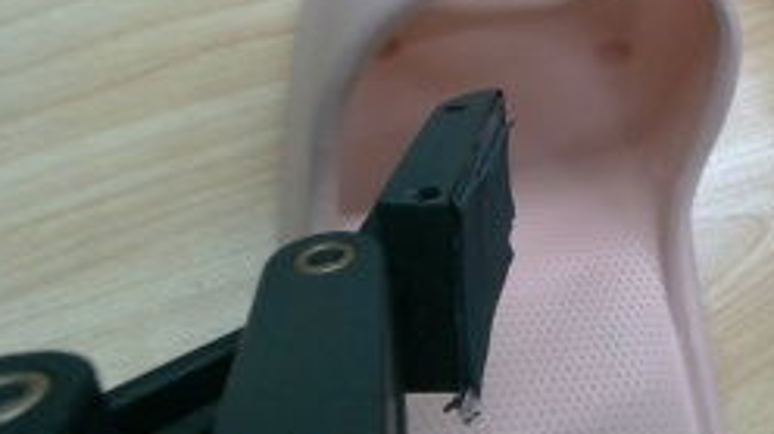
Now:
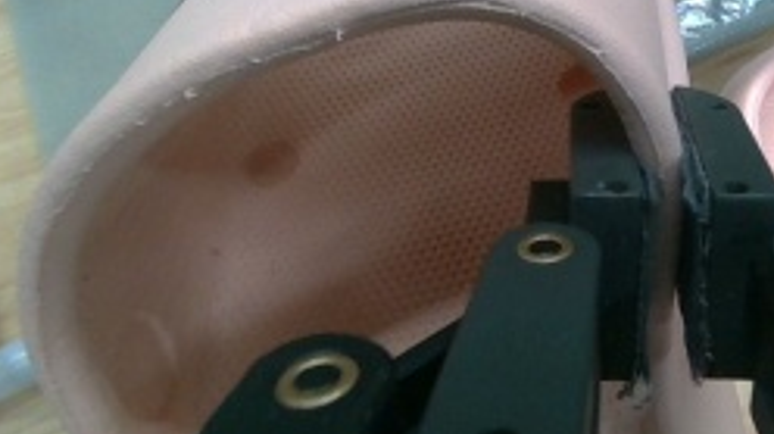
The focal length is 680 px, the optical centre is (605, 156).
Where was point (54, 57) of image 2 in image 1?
out of view
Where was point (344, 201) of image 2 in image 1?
out of view
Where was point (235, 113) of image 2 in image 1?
out of view
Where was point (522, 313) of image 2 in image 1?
on the gripper
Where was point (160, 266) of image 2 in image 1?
out of view
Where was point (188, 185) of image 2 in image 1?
out of view
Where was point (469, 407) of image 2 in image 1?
on the gripper
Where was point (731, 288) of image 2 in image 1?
on the gripper
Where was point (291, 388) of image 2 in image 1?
on the gripper
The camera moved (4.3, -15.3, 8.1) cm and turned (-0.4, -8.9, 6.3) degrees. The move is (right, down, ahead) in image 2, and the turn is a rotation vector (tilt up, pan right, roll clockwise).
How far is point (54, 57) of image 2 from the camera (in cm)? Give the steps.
Match in image 1: out of view, so can't triangulate
Estimated depth ≈ 21.7 cm
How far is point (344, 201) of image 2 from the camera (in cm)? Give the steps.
Match in image 1: out of view, so can't triangulate
Estimated depth ≈ 14.1 cm
